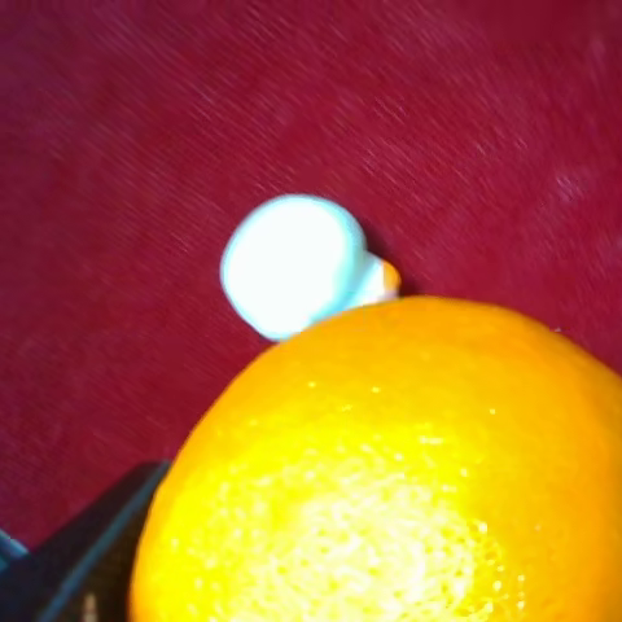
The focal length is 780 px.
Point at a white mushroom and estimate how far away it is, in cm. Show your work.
Position in the image: (294, 264)
Opposite edges: (223, 290), (364, 236)
Size in the image = sqrt((364 - 223)^2 + (290 - 236)^2) = 151 px
Physical size ≈ 4.8 cm
Distance = focal length * physical size / size in the image = 780 * 4.8 / 151 = 24.8 cm
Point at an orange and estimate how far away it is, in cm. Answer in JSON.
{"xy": [430, 468], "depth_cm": 7.6}
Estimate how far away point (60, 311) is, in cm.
28.0
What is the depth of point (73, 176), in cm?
26.5
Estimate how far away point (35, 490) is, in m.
0.304
